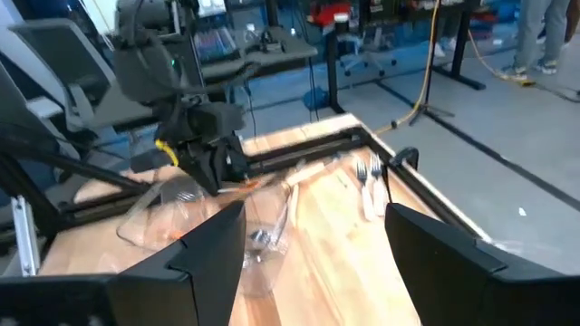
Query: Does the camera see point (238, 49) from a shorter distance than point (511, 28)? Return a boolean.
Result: True
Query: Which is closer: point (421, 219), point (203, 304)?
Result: Point (203, 304).
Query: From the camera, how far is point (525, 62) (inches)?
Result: 116.7 inches.
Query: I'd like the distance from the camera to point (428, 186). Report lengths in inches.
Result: 22.9 inches.
